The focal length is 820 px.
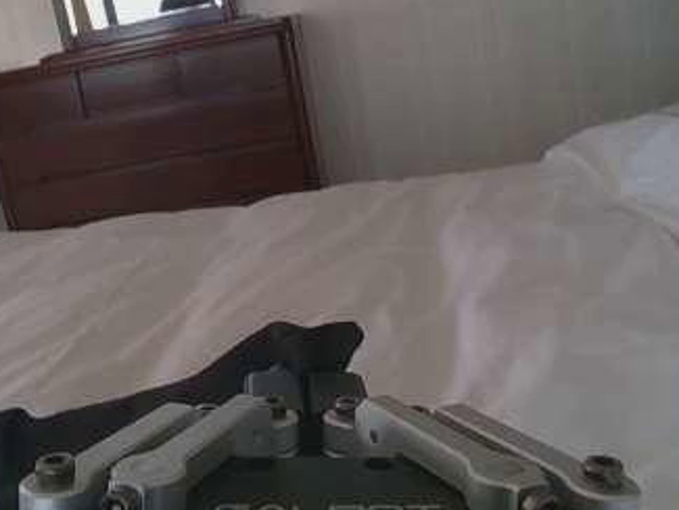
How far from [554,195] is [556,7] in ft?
7.584

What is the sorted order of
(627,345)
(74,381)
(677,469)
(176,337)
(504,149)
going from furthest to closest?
(504,149) > (176,337) > (74,381) > (627,345) > (677,469)

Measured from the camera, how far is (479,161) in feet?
10.801

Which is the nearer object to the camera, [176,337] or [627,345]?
[627,345]

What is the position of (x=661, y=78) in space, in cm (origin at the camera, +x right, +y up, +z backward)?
(122.0, 68.0, -320.4)

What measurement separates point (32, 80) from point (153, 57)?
1.454 ft

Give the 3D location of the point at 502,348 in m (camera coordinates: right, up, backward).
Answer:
(0.123, -0.070, -0.648)

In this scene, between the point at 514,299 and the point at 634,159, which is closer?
the point at 514,299

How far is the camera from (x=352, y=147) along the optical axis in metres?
3.300

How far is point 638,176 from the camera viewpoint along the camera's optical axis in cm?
104.5

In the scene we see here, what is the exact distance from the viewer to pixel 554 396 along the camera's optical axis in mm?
570

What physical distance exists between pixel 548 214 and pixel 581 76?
2436mm

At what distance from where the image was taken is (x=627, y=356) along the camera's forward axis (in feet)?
1.979

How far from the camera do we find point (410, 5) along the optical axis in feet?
10.247

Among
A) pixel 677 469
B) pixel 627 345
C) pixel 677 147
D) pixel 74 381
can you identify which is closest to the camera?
pixel 677 469

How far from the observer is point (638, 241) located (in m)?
0.847

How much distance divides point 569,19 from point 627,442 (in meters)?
2.896

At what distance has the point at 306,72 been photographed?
3.202 meters

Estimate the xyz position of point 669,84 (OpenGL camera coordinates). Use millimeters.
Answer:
(1253, 656, -3211)

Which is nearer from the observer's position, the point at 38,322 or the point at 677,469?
the point at 677,469

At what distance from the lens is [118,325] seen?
2.778 ft

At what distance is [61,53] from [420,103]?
1.403 m

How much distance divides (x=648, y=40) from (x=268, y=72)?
1.487 metres
